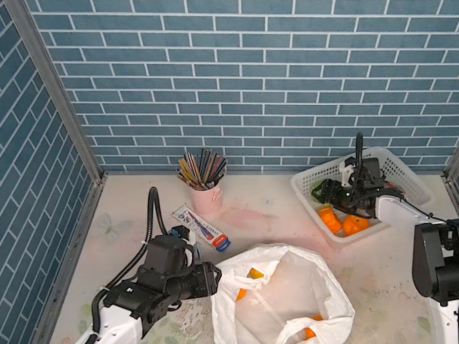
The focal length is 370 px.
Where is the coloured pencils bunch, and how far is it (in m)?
(204, 169), 1.072 m
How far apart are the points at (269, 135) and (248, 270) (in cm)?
47.1
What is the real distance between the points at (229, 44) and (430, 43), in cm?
50.3
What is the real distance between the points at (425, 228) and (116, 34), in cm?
83.3
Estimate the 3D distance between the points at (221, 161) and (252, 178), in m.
0.201
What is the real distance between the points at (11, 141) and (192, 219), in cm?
47.8
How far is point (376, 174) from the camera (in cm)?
89.1
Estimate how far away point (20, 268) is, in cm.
87.0
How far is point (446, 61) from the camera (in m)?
0.979
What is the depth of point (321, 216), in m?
1.016
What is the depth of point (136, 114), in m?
1.099
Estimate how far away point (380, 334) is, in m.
0.899
